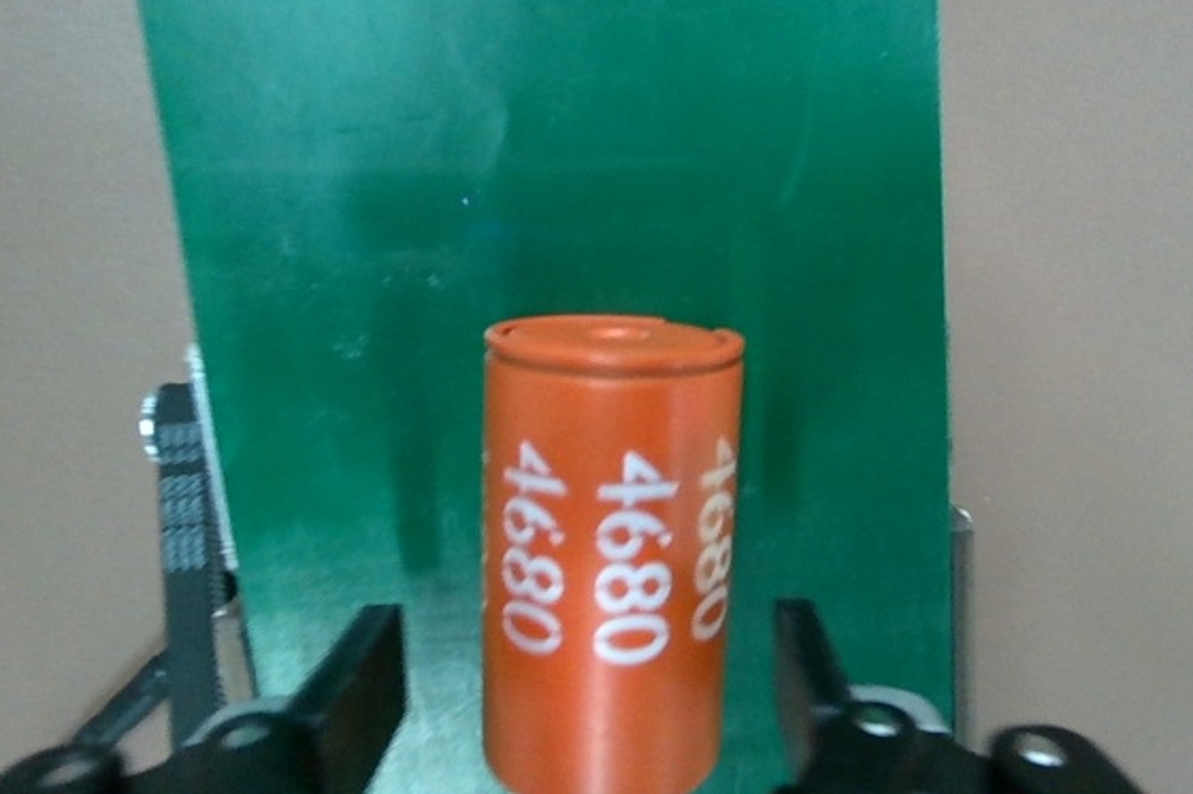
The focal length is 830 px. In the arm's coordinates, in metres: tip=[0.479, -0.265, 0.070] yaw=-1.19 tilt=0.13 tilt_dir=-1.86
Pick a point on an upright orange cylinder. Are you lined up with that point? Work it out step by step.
Upright orange cylinder: at (612, 560)
Spot straight below the gripper: (592, 636)
Error right in the image ≈ 0.002 m
Error up in the image ≈ 0.036 m
Image right, in the arm's axes = (cos(yaw), sin(yaw)) = (cos(-1.19), sin(-1.19)) = (0.372, -0.928)
Image up, in the arm's axes = (-sin(yaw), cos(yaw)) = (0.928, 0.372)
Move = error right × image right + error up × image up = 0.002 × (0.372, -0.928) + 0.036 × (0.928, 0.372) = (0.034, 0.012) m
New position = tip + move = (0.479, -0.265) + (0.034, 0.012) = (0.513, -0.253) m
Distance to move = √(0.034² + 0.012²) = 0.036 m
Lined up (within 0.02 m)? 0.036 ≥ 0.02, so no
